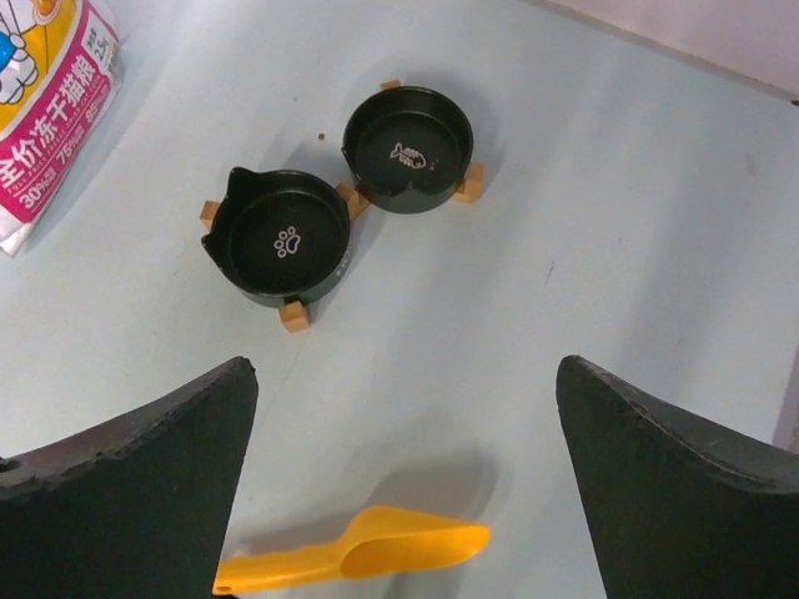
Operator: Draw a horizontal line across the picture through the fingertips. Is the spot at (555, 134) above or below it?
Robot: above
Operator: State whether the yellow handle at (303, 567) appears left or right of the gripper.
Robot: left
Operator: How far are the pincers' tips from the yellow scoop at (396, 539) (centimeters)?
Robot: 31.5
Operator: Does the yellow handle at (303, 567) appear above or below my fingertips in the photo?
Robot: below
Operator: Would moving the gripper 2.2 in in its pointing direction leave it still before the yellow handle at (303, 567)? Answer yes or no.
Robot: no
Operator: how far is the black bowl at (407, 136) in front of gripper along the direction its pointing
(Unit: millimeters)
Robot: 404
